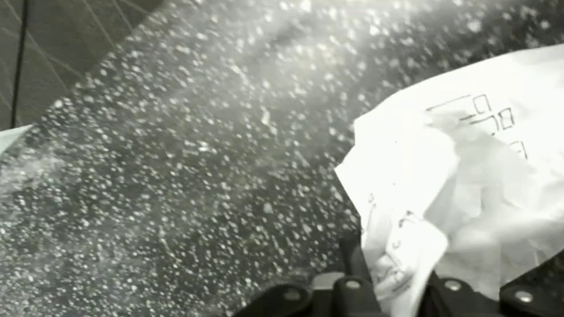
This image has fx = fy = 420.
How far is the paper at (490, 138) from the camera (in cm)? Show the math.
Physical size ≈ 7.4 cm
Edges: (462, 68), (540, 262)
Size in pixels = √((540 - 462)² + (262 - 68)²) = 209 px
Depth = focal length × physical size / size in pixels = 420 × 7.4 / 209 = 14.9 cm
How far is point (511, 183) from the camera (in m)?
0.145
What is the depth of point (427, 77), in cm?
14.8
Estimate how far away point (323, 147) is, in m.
0.170
